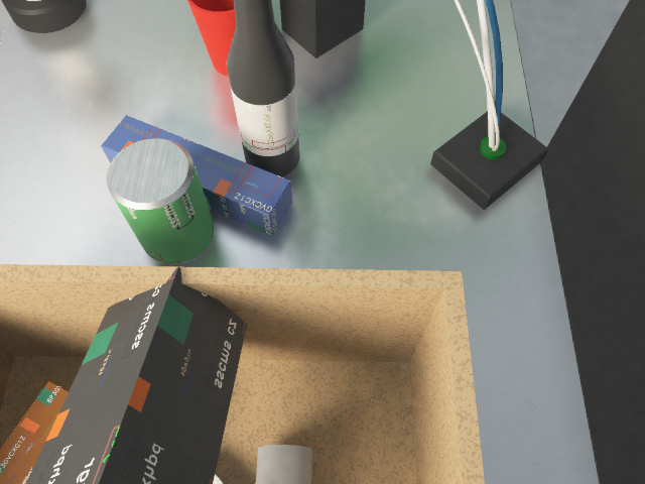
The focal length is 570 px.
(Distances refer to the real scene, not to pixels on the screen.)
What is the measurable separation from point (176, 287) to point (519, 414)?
12.53 inches

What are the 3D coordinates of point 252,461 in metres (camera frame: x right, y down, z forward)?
(-0.058, 0.182, 0.471)

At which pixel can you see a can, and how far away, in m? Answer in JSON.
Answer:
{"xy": [161, 200], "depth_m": 0.466}

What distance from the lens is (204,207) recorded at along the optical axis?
52.5 centimetres

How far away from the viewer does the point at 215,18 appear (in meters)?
0.591

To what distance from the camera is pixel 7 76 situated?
0.678 meters

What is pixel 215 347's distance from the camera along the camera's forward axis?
0.364 meters

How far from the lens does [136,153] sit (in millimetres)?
488

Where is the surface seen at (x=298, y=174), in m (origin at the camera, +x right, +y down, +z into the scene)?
(-0.025, -0.072, 0.611)

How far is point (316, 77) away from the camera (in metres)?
0.677

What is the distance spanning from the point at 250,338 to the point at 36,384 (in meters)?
0.204

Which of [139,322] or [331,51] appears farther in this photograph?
[331,51]

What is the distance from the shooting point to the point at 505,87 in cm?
67.0

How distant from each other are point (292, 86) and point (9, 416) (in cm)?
37.9

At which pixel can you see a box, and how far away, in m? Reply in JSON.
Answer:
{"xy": [219, 177], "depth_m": 0.559}

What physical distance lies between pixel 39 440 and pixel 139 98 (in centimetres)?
40.1

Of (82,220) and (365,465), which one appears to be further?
(82,220)

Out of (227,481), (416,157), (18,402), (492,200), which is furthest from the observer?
(416,157)

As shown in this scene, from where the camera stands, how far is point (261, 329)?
43.9 centimetres
